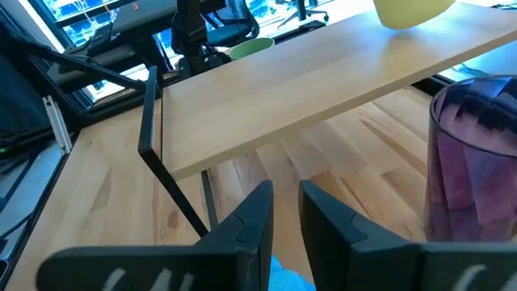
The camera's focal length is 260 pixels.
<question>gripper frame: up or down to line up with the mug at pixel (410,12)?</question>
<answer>up</answer>
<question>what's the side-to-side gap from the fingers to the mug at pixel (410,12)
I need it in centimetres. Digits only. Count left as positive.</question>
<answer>-14.0</answer>
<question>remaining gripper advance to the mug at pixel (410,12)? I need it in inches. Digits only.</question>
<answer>7.9</answer>
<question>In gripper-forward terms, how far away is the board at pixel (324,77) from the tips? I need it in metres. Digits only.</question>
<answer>0.196</answer>
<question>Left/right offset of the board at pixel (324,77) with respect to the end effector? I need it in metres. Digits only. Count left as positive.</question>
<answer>-0.055</answer>
